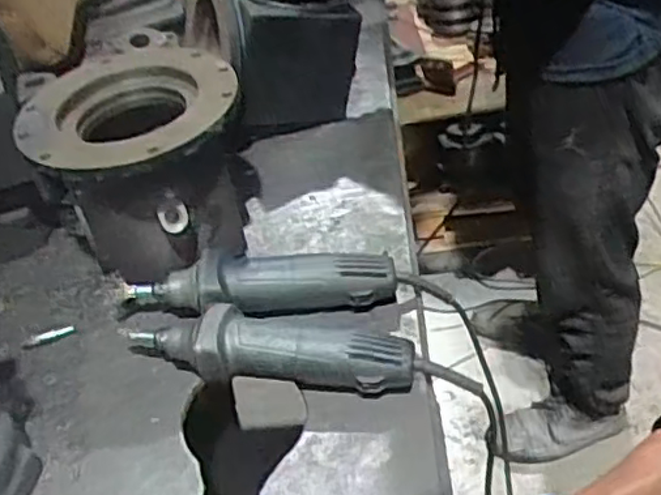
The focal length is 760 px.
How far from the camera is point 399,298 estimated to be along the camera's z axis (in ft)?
2.646

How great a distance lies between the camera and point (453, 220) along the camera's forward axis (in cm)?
169.8

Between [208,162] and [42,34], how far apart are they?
59.5 cm

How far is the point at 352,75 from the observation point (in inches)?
41.58

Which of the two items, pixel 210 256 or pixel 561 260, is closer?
pixel 210 256

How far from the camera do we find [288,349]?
699mm

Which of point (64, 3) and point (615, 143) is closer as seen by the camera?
point (615, 143)

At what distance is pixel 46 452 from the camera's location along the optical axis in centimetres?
70.3

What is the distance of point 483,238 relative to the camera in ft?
5.568

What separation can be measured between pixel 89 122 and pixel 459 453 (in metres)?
0.925

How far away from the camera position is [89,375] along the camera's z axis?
0.755 metres

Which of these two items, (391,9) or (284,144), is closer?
(284,144)

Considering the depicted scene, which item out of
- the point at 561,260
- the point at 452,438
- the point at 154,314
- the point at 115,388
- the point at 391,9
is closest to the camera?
the point at 115,388

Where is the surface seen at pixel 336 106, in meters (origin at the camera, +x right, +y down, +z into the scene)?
(0.009, -0.207, 1.116)

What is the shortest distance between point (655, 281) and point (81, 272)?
3.824 feet

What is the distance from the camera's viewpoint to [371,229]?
2.871ft

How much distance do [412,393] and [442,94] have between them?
3.490 feet

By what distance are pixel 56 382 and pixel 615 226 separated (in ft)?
2.385

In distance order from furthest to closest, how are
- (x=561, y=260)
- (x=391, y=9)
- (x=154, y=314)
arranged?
(x=391, y=9)
(x=561, y=260)
(x=154, y=314)

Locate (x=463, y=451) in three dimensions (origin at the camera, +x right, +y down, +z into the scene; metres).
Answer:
(0.246, 0.379, 1.418)

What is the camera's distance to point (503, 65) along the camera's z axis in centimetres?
103.3

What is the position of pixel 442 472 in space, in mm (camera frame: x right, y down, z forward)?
(94, 189, 642)

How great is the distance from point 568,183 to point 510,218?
2.413 ft
